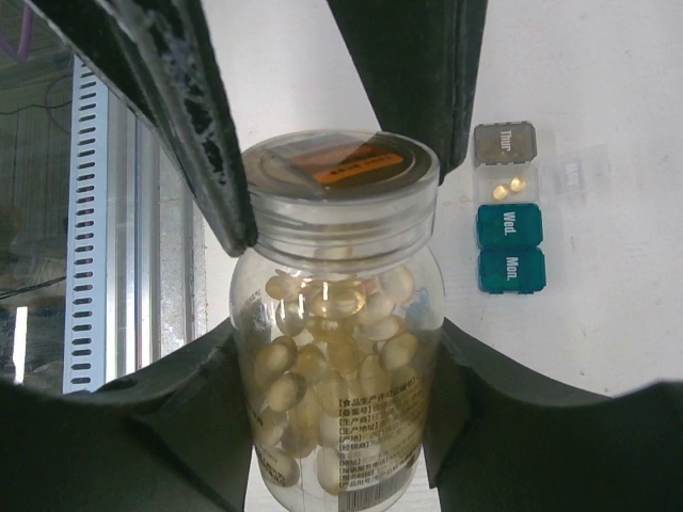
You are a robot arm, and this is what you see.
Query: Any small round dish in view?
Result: No
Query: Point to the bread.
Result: Not in this picture
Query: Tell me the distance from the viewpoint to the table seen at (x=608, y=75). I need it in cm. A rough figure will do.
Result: Approx. 29 centimetres
